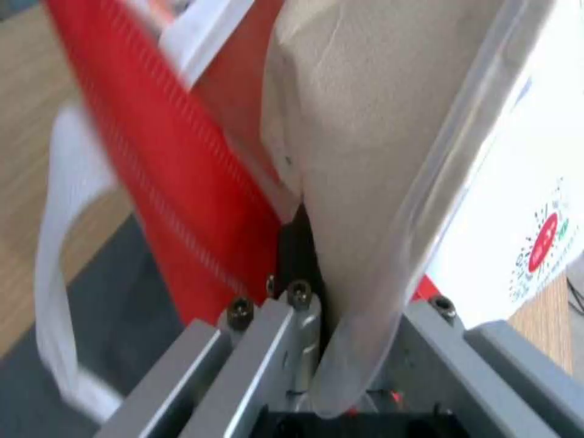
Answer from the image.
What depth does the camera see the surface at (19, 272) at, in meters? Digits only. 0.211
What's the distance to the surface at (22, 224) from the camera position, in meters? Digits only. 0.225
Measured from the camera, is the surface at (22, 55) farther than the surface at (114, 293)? Yes.
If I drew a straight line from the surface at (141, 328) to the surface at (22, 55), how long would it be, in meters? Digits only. 0.252
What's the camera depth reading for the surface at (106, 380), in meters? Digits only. 0.196
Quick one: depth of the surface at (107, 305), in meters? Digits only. 0.214
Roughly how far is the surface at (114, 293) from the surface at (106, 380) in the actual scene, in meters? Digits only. 0.046
